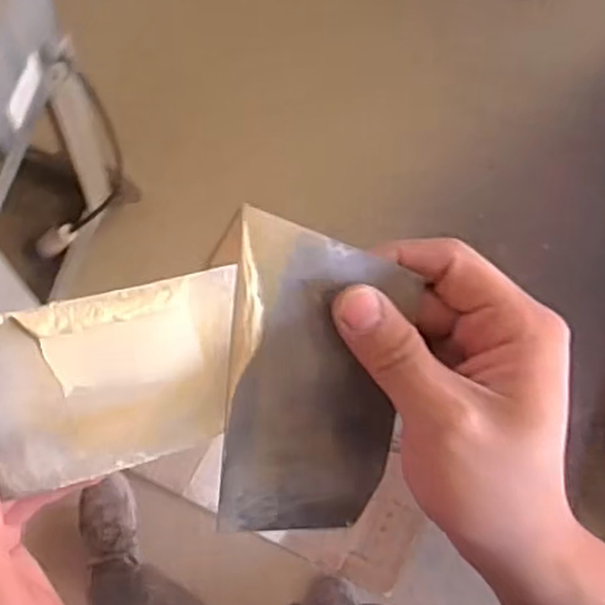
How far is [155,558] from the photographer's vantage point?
4.734 ft

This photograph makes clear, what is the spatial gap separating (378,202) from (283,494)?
81.44 inches

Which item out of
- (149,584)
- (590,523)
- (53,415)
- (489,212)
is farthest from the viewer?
(489,212)

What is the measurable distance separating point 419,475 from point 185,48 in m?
2.043

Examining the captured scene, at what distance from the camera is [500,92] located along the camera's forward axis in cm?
212.2

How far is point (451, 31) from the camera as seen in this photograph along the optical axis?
6.884ft

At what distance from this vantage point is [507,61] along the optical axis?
209.3 centimetres

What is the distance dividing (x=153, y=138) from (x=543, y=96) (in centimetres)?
108.8

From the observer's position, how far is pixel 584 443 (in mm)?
1817

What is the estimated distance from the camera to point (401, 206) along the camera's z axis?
2.321 metres

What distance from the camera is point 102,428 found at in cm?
27.2

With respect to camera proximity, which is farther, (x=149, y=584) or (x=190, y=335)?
(x=149, y=584)

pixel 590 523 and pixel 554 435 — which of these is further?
pixel 590 523

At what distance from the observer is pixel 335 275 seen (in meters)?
0.291

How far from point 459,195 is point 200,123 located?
785 millimetres

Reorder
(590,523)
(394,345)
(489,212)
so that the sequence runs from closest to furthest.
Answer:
(394,345)
(590,523)
(489,212)

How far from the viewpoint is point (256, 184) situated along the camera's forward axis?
234.9cm

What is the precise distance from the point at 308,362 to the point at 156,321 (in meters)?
0.067

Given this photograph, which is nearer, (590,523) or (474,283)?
(474,283)

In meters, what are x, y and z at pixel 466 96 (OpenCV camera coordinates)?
(0.446, -0.555, 2.157)

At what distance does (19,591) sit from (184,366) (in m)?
0.100

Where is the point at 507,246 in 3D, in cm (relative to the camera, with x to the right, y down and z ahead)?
(56.3, -14.6, 212.5)

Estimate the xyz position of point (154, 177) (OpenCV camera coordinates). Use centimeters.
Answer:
(-45.0, -36.8, 228.2)
